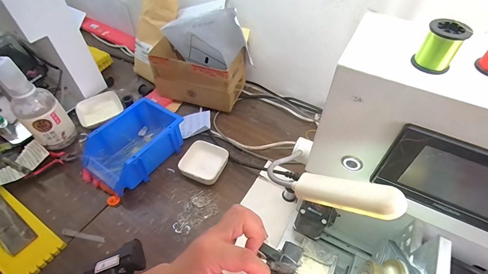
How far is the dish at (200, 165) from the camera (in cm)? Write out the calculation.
Edges: (185, 152), (222, 171)
Real size ≈ 8.5 cm
Size in the image = √((222 - 185)² + (171 - 152)²) = 42 px
Focal length ≈ 270 px
Depth = focal length · real size / size in the image = 270 · 8.5 / 42 = 54.6 cm
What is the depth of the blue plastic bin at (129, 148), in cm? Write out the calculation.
Edges: (96, 177), (169, 110)
Real size ≈ 20.5 cm
Size in the image = √((169 - 96)² + (177 - 110)²) = 99 px
Depth = focal length · real size / size in the image = 270 · 20.5 / 99 = 55.9 cm
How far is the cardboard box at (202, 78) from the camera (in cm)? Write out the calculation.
Edges: (149, 64), (245, 79)
Real size ≈ 23.8 cm
Size in the image = √((245 - 149)² + (79 - 64)²) = 97 px
Depth = focal length · real size / size in the image = 270 · 23.8 / 97 = 66.2 cm
